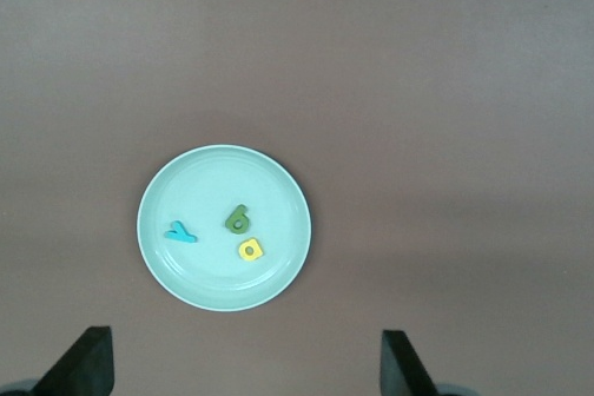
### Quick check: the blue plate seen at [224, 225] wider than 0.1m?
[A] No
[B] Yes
[B] Yes

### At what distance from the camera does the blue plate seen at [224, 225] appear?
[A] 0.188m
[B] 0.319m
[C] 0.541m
[C] 0.541m

